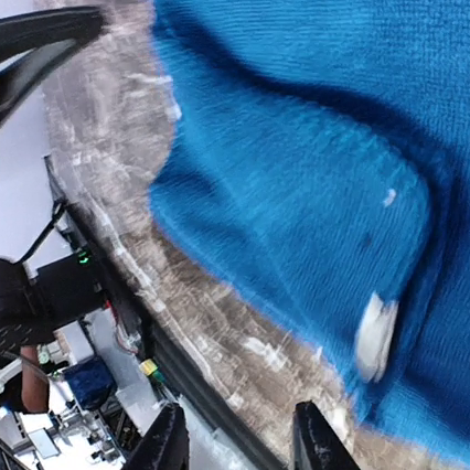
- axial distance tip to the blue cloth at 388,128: 1cm.
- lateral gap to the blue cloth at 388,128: Right: 3cm.
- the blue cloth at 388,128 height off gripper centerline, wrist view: Up: 8cm.
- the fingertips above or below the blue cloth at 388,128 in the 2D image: Below.
